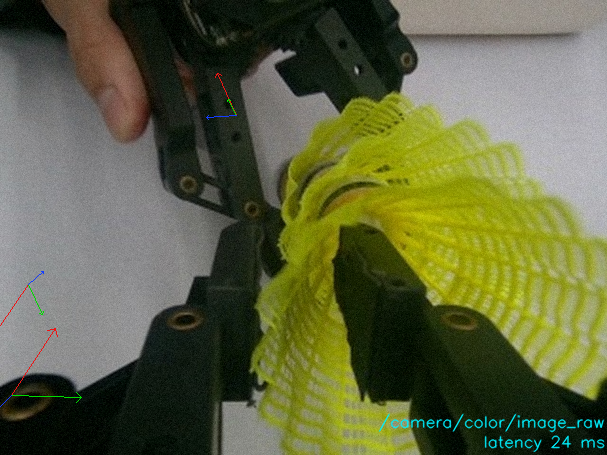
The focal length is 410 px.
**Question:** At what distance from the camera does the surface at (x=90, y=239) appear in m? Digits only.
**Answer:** 0.176

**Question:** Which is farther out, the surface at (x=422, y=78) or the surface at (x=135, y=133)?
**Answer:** surface at (x=422, y=78)

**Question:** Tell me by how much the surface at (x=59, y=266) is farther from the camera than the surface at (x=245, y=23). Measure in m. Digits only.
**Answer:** 0.049

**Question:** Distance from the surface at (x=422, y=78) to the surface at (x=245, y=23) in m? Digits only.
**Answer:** 0.183

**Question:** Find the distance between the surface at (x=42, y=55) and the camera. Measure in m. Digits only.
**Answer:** 0.205

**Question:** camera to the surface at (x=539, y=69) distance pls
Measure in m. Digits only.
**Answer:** 0.308

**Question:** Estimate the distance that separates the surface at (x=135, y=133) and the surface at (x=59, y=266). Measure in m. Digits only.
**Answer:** 0.085

